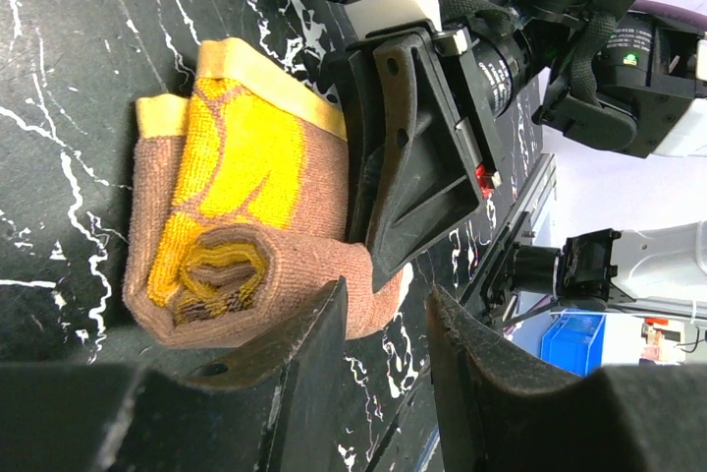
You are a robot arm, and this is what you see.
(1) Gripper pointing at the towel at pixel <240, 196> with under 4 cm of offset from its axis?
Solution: No.
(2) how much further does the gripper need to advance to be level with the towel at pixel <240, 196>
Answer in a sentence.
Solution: The axial distance from the jaws to the towel at pixel <240, 196> is 4.3 cm.
